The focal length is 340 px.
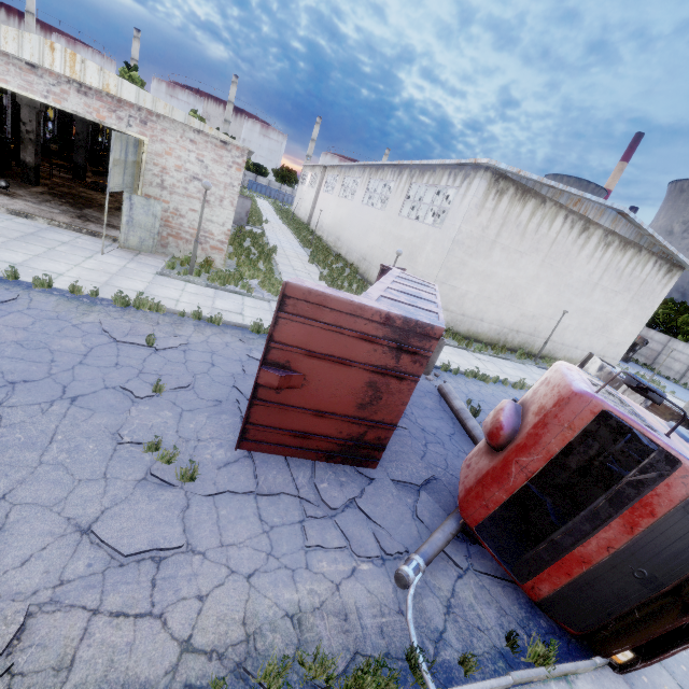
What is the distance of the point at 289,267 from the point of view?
67.3 feet

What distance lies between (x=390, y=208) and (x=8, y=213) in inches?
768

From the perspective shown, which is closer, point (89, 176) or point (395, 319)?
point (395, 319)

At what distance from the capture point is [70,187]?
19109mm

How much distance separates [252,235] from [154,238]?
39.2 ft

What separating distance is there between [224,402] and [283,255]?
17.8 meters

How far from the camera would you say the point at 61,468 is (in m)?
4.61

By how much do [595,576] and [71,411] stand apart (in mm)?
7942

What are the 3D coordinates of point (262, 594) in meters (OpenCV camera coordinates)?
(-0.97, 2.95, 4.07)

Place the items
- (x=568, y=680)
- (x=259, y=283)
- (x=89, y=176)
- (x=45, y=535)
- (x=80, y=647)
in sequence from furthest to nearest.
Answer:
(x=89, y=176) → (x=259, y=283) → (x=568, y=680) → (x=45, y=535) → (x=80, y=647)

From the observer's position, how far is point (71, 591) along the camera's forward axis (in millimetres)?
3488

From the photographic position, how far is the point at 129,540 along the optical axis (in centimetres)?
402

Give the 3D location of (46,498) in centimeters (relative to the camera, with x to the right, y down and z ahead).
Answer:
(-363, 188, 420)

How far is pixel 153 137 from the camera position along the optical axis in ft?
41.9

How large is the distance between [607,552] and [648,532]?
0.55 m

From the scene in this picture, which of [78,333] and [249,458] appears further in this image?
[78,333]

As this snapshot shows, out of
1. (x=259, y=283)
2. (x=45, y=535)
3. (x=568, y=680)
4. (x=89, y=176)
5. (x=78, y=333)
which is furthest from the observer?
(x=89, y=176)

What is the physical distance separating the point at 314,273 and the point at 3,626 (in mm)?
19604

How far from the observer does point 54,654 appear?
10.0 feet

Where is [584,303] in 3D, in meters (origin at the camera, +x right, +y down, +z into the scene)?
(14.23, -2.46, 20.47)

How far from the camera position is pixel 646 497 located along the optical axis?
4.17m

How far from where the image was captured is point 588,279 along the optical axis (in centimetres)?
1973
